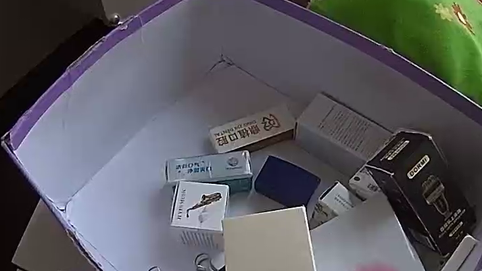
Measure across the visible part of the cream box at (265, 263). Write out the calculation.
True size ~ 5.1 cm
Endpoints: (225, 269), (313, 258)
Size in pixels = sqrt((313 - 225)**2 + (269 - 258)**2) = 89 px
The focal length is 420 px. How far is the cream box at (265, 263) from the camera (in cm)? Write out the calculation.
Depth = focal length * true size / size in pixels = 420 * 5.1 / 89 = 24.1 cm
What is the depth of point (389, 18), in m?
0.314
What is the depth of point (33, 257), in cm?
32.9
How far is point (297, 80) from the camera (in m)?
0.391
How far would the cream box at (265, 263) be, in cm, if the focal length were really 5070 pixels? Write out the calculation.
Depth = focal length * true size / size in pixels = 5070 * 5.1 / 89 = 290.5 cm
